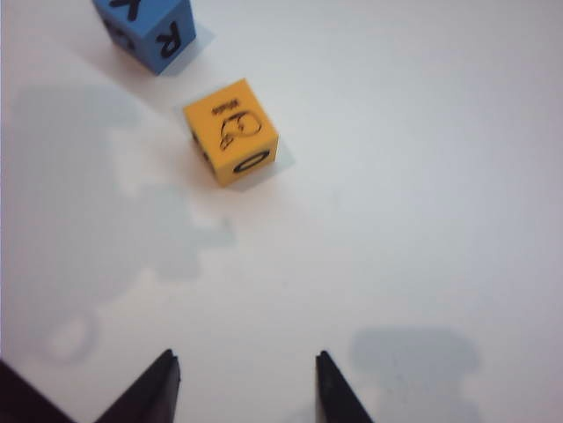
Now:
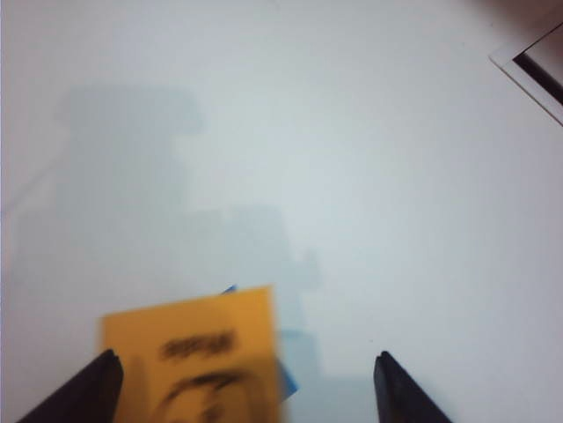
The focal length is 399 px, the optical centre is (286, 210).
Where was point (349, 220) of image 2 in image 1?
out of view
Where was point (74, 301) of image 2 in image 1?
[55, 20]
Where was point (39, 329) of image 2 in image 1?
[39, 37]
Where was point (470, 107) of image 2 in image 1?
out of view
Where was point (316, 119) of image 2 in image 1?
out of view
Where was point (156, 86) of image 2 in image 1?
out of view
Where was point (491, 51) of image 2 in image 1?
out of view
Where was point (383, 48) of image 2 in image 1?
out of view
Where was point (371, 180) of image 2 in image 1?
out of view
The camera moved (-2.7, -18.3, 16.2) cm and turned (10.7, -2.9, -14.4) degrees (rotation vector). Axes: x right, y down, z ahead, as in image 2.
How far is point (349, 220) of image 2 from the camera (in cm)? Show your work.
Same point in image 1: out of view, so can't triangulate
Depth by eye: about 24.4 cm
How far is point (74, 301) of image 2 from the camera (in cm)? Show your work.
Same point in image 1: (55, 20)
Lens distortion: small
Corrected for the turn = (55, 20) rotated by (-10.7, 2.9, 14.4) degrees = (137, 65)
Shift in y = 65 - 301 = -236 px
Pixels from centre = 65 - 210 = -145 px
Depth = (focal length * move down - pixels from centre * move ahead) / shift = (399 * (-18.3) - (-145) * 16.2) / (-236) = (-7301.7 - (-2349)) / (-236) = -4952.7 / (-236) = 21.0 cm
